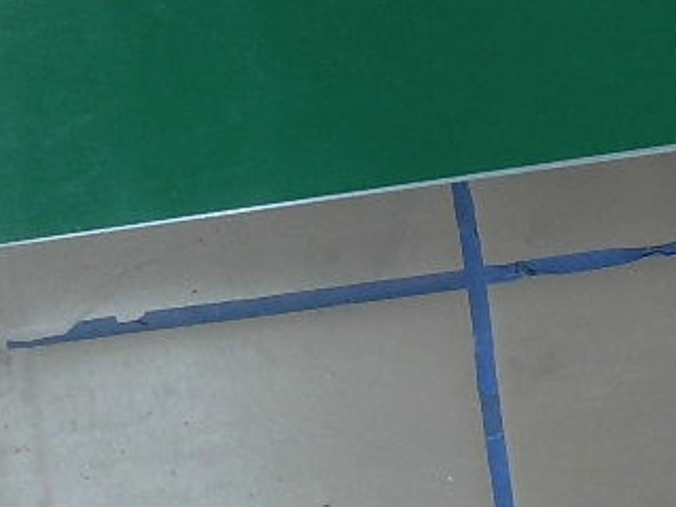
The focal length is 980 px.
[INFO] farther one between the spot at (x=446, y=374) and the spot at (x=630, y=62): spot at (x=446, y=374)
[INFO] the spot at (x=130, y=465) distance from viewpoint (mm): 531
[INFO] the spot at (x=448, y=223) z distance from camera (mm): 505
[INFO] 3D dist the spot at (x=130, y=465) to the spot at (x=448, y=223) (mm): 211
[INFO] depth to the spot at (x=630, y=387) (mm): 496
[INFO] 3D dist the spot at (x=473, y=368) to the spot at (x=446, y=374) (mm): 15
